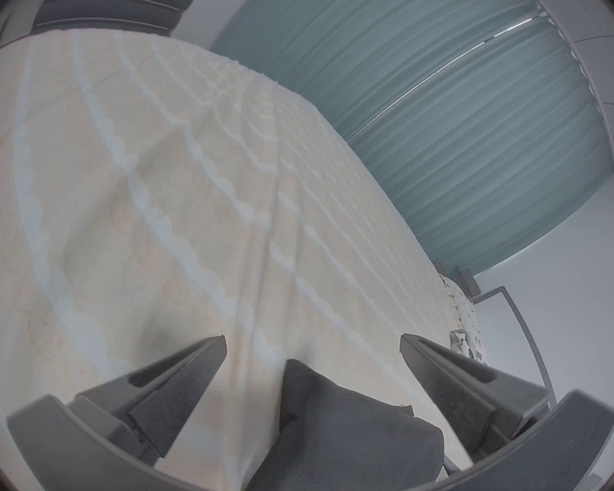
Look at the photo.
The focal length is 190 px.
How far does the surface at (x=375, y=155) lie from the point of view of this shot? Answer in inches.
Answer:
It's roughly 52.0 in from the lens.
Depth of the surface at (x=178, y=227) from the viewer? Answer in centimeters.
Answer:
Roughly 12.0 cm.
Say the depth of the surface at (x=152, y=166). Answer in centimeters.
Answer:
Roughly 11.8 cm.
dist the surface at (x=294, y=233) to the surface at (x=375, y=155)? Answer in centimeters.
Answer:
Straight line: 140.5 cm.
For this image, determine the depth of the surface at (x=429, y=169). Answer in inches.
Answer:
Depth: 48.1 in.
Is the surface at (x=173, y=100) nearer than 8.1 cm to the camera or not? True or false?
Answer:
False
